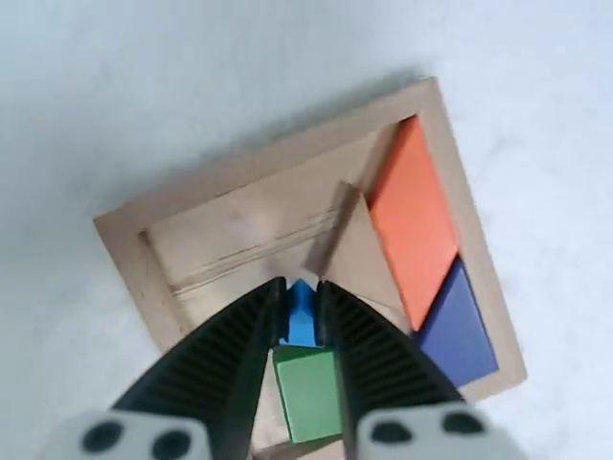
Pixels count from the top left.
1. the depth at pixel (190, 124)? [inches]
5.5 inches
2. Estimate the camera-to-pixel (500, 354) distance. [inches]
6.5 inches
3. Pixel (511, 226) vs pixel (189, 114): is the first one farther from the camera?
yes
